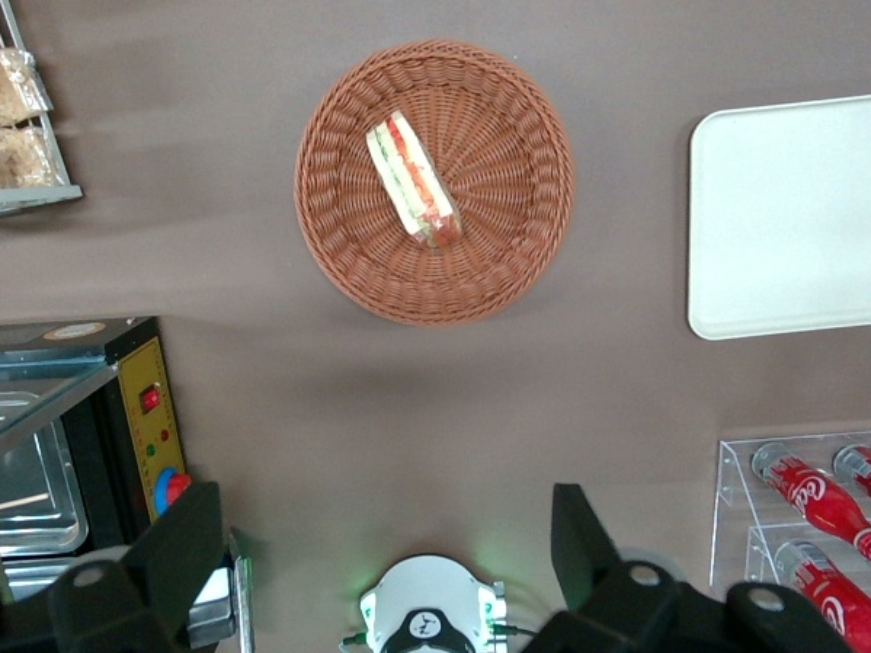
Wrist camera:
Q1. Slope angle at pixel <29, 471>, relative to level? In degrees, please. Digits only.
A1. 4

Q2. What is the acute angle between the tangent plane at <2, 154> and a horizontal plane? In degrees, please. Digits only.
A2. 28

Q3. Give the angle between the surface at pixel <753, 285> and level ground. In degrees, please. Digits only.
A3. 0

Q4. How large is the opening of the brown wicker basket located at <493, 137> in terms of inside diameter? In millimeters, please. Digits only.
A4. 276

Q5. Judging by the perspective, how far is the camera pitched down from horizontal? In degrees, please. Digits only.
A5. 73

